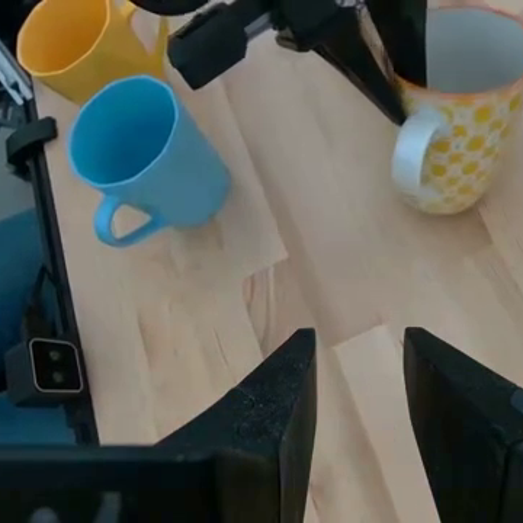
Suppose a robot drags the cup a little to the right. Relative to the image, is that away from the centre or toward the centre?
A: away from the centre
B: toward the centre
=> B
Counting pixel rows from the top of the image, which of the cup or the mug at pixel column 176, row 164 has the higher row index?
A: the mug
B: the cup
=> A
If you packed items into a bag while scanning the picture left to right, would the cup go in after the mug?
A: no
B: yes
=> A
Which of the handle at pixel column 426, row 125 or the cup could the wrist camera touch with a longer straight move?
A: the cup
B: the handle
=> A
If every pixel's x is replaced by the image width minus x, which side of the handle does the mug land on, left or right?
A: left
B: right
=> B
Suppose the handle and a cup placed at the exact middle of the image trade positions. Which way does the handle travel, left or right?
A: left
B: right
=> A
